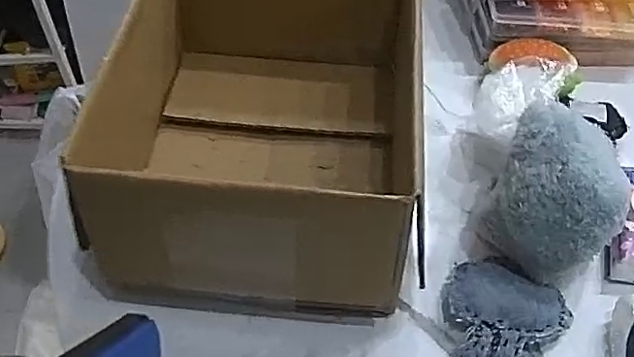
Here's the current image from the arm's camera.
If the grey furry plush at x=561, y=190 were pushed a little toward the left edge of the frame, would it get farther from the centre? no
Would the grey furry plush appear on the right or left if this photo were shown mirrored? left
